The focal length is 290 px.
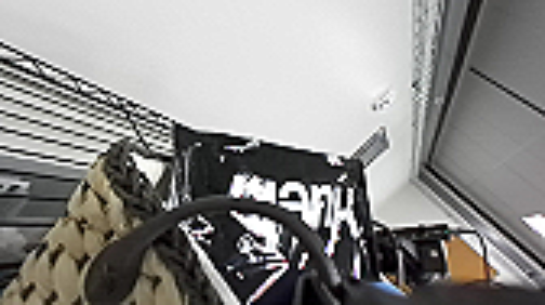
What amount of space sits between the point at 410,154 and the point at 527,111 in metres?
1.033

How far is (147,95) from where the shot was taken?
2.147 ft

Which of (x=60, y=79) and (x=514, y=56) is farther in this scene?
(x=514, y=56)

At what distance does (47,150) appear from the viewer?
58.9cm

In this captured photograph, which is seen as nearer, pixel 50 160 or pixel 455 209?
pixel 50 160

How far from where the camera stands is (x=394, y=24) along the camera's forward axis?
1.024 meters

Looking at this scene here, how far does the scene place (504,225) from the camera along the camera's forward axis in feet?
11.125

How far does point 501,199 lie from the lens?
2935mm

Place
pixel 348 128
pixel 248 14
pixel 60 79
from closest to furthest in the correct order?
pixel 60 79 < pixel 248 14 < pixel 348 128

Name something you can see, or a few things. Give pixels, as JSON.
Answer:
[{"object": "black loop handle", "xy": [241, 206]}]

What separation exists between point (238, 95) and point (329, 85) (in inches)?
15.63

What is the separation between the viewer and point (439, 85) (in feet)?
5.478

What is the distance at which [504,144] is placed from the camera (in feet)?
7.041

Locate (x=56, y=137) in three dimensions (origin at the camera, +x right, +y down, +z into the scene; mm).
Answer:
(-429, -46, 585)

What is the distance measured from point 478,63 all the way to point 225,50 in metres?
1.734

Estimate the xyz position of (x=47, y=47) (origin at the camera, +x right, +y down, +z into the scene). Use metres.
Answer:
(-0.365, -0.187, 0.475)

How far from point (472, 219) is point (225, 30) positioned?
13.034 feet

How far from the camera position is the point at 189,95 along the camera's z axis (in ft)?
2.381
